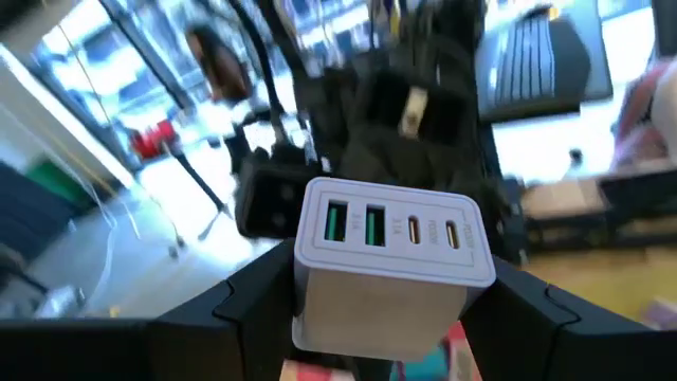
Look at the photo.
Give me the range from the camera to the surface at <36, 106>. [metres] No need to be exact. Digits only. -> 3.95
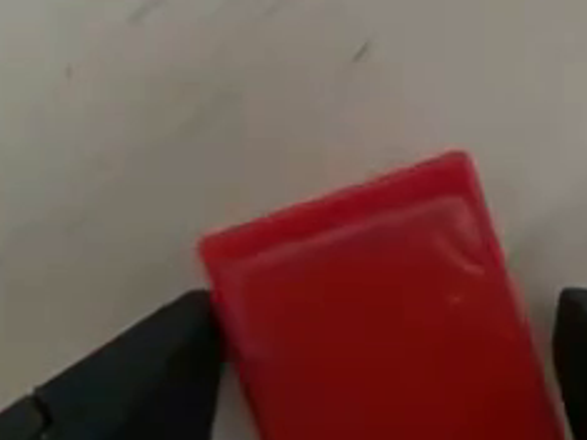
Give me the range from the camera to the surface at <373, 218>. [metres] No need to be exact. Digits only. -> 0.09
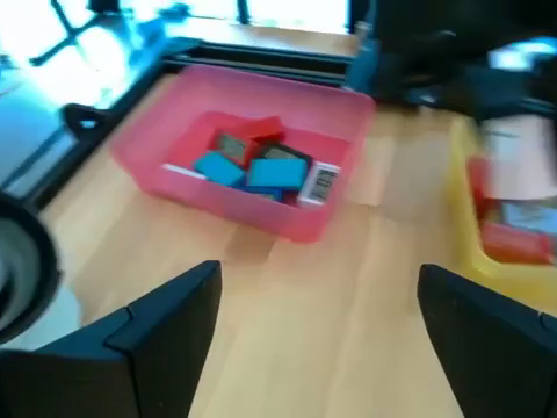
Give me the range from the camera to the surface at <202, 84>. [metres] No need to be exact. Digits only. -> 0.52
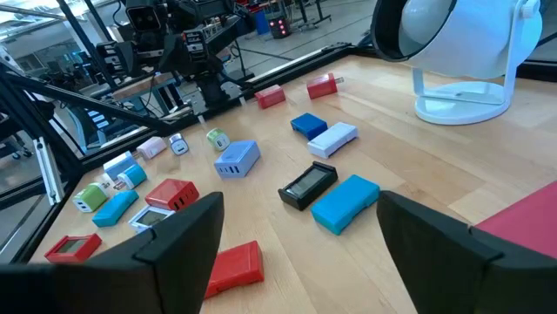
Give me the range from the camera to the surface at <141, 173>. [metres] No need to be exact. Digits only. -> 0.49
